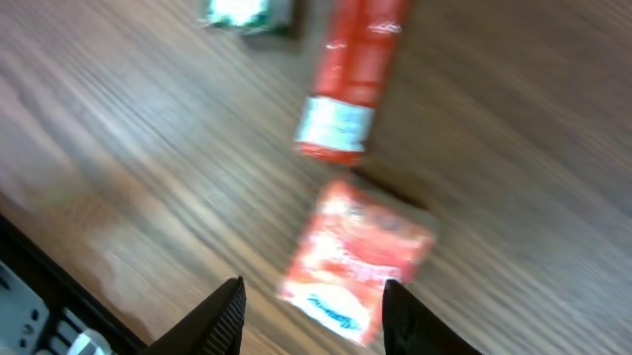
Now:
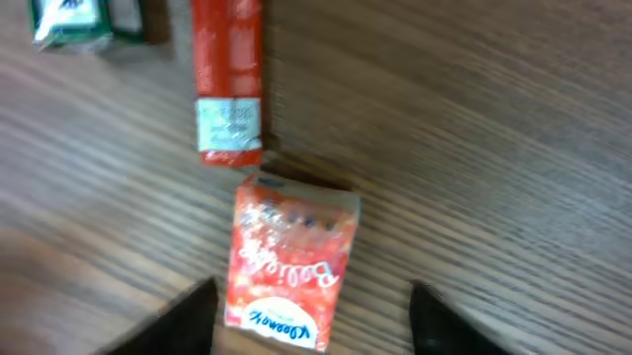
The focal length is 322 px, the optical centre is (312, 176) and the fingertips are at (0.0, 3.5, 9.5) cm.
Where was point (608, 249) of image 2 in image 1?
out of view
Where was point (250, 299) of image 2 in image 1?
[312, 281]
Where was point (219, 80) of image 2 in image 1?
[340, 85]
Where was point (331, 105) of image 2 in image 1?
[433, 131]
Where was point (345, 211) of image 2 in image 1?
[423, 228]
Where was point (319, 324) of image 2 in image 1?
[370, 321]
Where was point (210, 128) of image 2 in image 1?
[318, 124]
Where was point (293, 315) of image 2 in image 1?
[349, 306]
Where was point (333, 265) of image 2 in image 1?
[400, 272]
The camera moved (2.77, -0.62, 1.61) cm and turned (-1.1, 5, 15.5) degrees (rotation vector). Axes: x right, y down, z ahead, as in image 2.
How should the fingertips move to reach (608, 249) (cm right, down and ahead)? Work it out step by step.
Same point in image 1: out of view, so can't triangulate
Depth ≈ 14.5 cm
Right of the camera ≈ 13.5 cm
Down from the camera ≈ 3.3 cm
Offset = (right, down, depth) - fingertips = (13.5, 3.3, 14.5) - (0.0, 3.5, 9.5) = (13.5, -0.2, 5.0) cm
Would the fingertips close on that exact spot? no
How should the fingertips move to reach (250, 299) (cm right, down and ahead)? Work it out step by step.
Same point in image 1: (312, 281)
Lens distortion: small
Without the rotation = (312, 281) rotated by (1.1, -5, -15.5) degrees = (311, 274)
Disparity in x = 311 - 250 = 61 px
Pixels from centre = 311 - 312 = -1 px
Depth = (focal length × move right - pixels from centre × move ahead) / disparity = (322 × 2.77 - (-1) × 1.61) / 61 = (891.94 - (-1.61)) / 61 = 893.55 / 61 = 14.6 cm
Right of the camera = (x - centre x) × depth / focal length = (250 - 312) × 14.6 / 322 = -2.8 cm
Down from the camera = (y - centre y) × depth / focal length = (299 - 176) × 14.6 / 322 = 5.6 cm
Offset = (right, down, depth) - fingertips = (-2.8, 5.6, 14.6) - (0.0, 3.5, 9.5) = (-2.8, 2.1, 5.1) cm
Would the fingertips close on that exact spot? no
